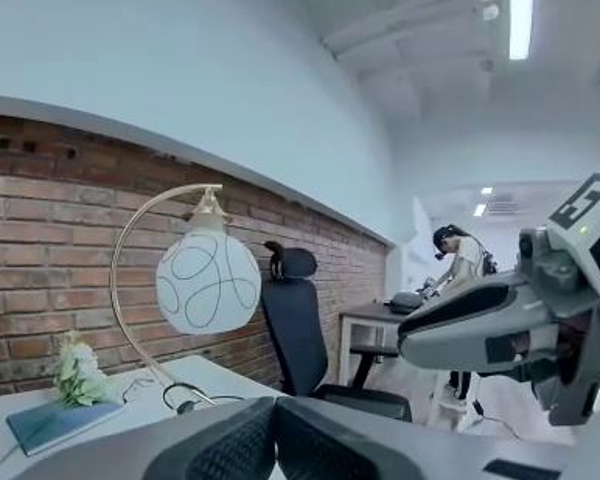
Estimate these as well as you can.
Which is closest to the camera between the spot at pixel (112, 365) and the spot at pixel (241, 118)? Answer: I'd say the spot at pixel (112, 365).
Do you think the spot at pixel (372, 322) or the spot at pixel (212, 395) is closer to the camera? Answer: The nearer one is the spot at pixel (212, 395).
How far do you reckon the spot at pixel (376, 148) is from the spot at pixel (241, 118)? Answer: Estimated: 194.4 centimetres.
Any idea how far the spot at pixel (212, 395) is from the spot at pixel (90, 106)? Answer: Roughly 77.1 centimetres.
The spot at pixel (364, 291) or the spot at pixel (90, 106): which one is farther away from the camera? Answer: The spot at pixel (364, 291) is the farther one.
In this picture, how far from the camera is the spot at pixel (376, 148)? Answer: About 243.3 centimetres.
